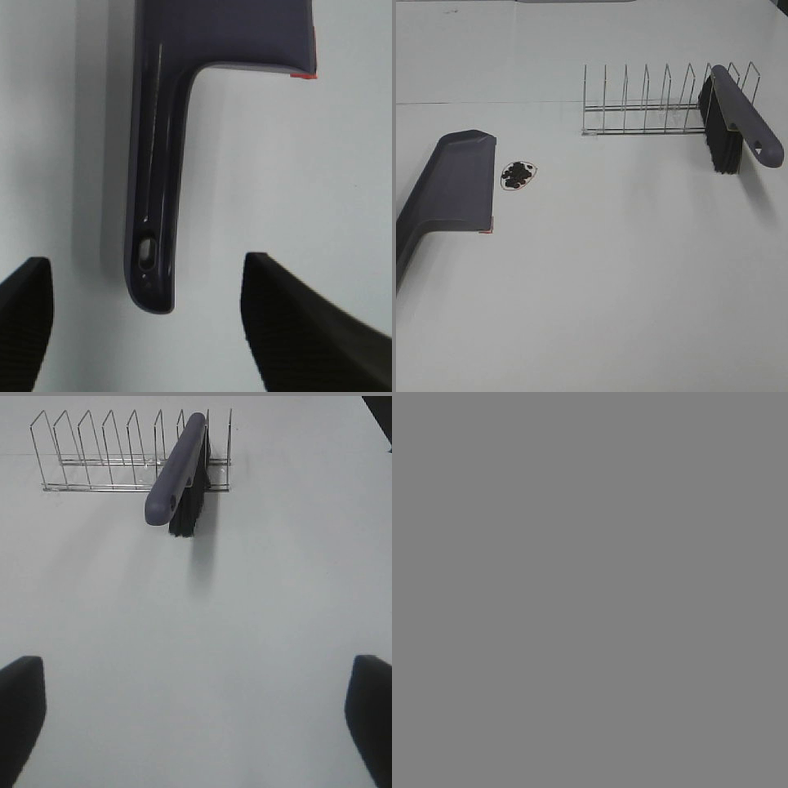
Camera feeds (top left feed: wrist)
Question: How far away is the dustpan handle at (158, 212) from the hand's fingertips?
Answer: It measures 13.4 centimetres.

